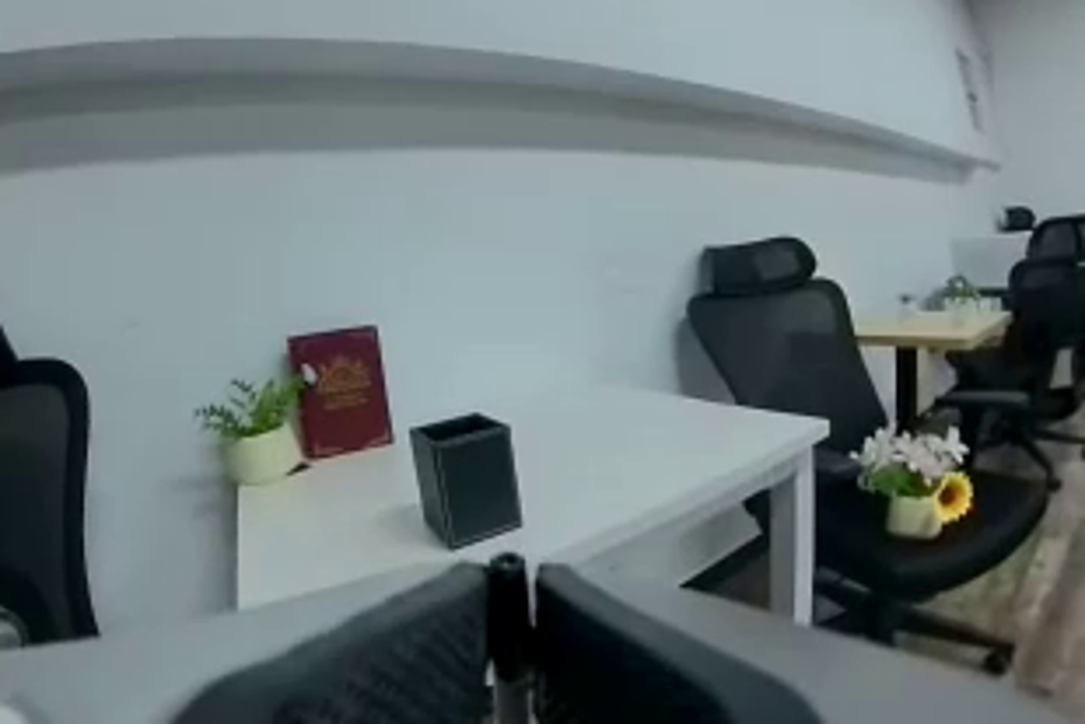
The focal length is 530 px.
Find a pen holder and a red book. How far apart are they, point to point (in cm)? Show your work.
Pen holder: at (467, 480), depth ≈ 52.4 cm
Red book: at (341, 389), depth ≈ 91.2 cm
Difference in the image plane ≈ 26.6 cm
Depth difference = 91.2 − 52.4 = 38.8 cm
Straight-line distance = √(difference in the image plane² + depth difference²) = √(26.6² + 38.8²) = 47.0 cm
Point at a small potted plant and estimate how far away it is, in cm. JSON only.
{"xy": [257, 431], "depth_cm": 81.2}
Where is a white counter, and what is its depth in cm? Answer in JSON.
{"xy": [635, 438], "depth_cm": 80.8}
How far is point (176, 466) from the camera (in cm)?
82.1
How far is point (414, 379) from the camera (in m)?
1.053
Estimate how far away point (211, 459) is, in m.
0.853
